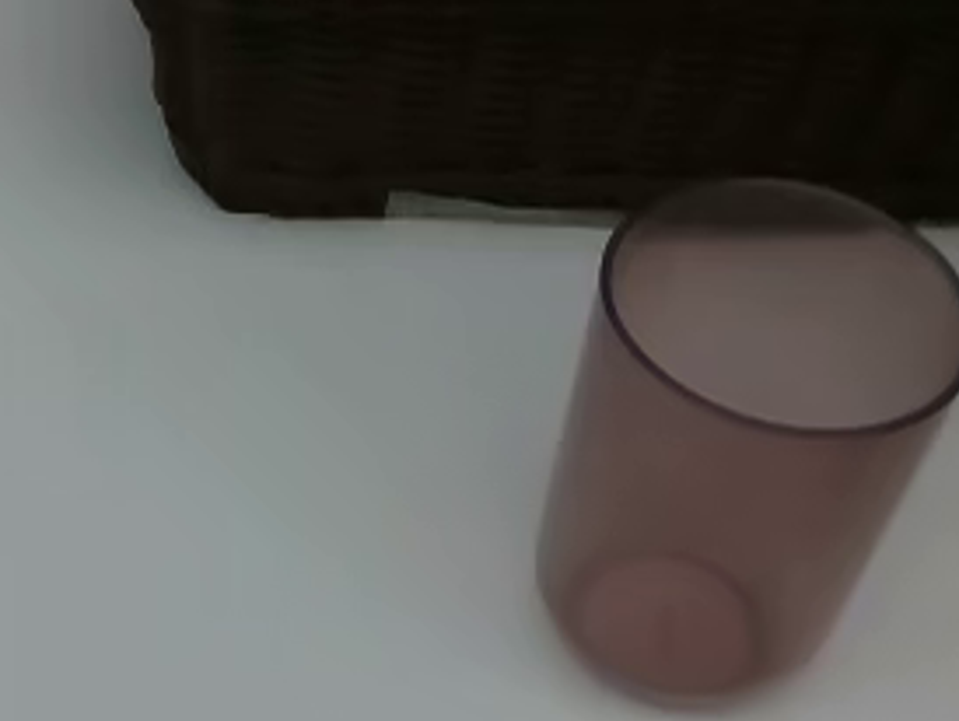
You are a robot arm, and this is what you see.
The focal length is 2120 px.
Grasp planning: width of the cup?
about 2.5 inches
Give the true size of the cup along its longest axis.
about 4.1 inches
